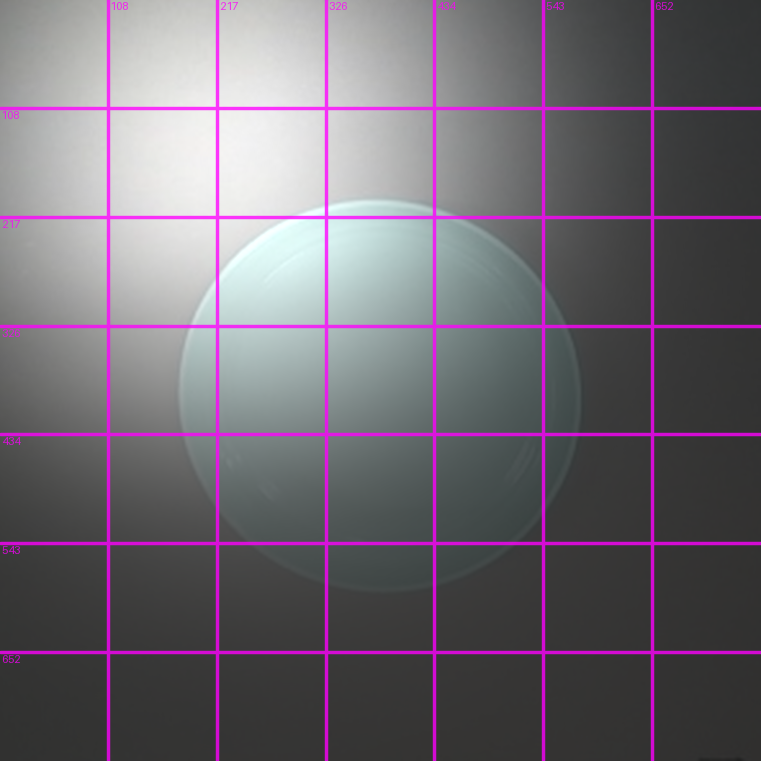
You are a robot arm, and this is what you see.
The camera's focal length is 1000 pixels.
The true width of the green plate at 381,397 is twenty centimetres.
